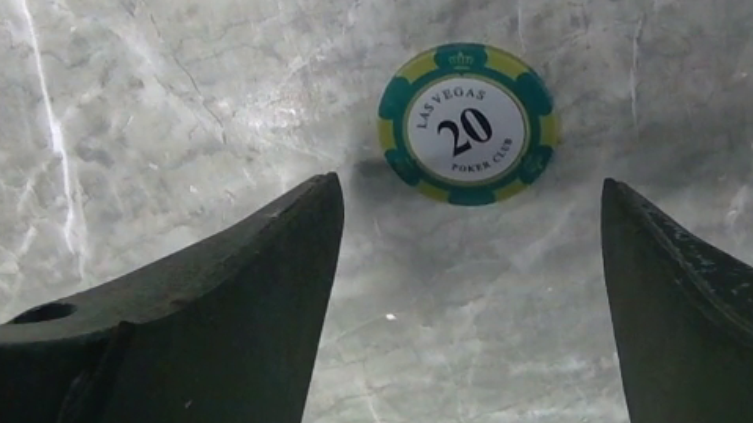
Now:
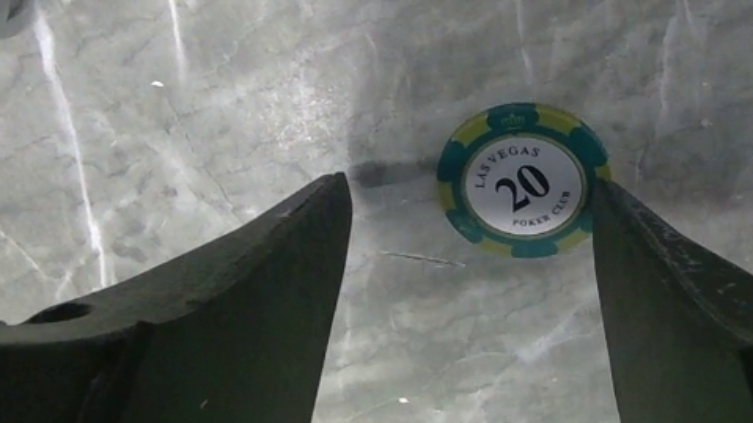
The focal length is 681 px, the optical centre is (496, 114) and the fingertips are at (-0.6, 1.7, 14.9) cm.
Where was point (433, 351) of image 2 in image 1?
[421, 260]
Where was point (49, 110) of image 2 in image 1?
out of view
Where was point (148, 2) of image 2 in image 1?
out of view
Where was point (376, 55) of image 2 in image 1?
out of view
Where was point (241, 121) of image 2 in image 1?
out of view
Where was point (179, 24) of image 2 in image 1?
out of view
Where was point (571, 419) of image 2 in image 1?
[568, 332]
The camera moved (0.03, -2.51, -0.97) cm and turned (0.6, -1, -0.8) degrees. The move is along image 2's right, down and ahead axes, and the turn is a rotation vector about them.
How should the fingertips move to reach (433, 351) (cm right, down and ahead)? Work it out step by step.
Same point in image 1: (421, 260)
Lens distortion: small
With the camera's turn undone = (421, 260) rotated by (-0.6, 1, 0.8) degrees = (431, 266)
Disparity in y = 266 − 351 = -85 px
Pixels from centre = 266 − 114 = 152 px
Depth = (focal length × move down − pixels from centre × move ahead) / disparity = (681 × (-2.51) − 152 × (-0.97)) / (-85) = (-1709.31 − (-147.44)) / (-85) = -1561.87 / (-85) = 18.4 cm
Right of the camera = (x − centre x) × depth / focal length = (433 − 496) × 18.4 / 681 = -1.7 cm
Down from the camera = (y − centre y) × depth / focal length = (351 − 114) × 18.4 / 681 = 6.4 cm
From the fingertips = (right, down, depth) − fingertips = (-1.7, 6.4, 18.4) − (-0.6, 1.7, 14.9) = (-1.1, 4.7, 3.5) cm
Between the fingers? no
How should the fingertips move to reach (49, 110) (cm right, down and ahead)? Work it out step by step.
Same point in image 1: out of view, so can't triangulate
Depth by eye ≈ 15.4 cm
Right of the camera = (x − centre x) × depth / focal length = (49 − 496) × 15.4 / 681 = -10.1 cm
Down from the camera = (y − centre y) × depth / focal length = (110 − 114) × 15.4 / 681 = -0.1 cm
From the fingertips = (right, down, depth) − fingertips = (-10.1, -0.1, 15.4) − (-0.6, 1.7, 14.9) = (-9.5, -1.8, 0.5) cm
Between the fingers? no
